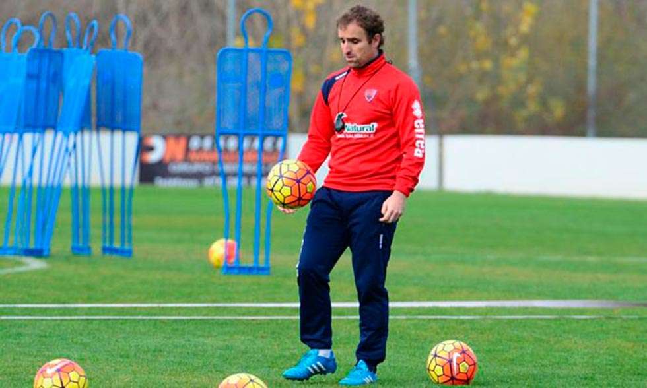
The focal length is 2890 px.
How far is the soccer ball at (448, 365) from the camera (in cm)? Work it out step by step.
Edge pixels: (426, 363), (477, 363)
Physical span ≈ 29.3 cm
Span in the image = 477 - 426 = 51 px
Distance from the camera = focal length · physical span / span in the image = 2890 · 29.3 / 51 = 1660.3 cm
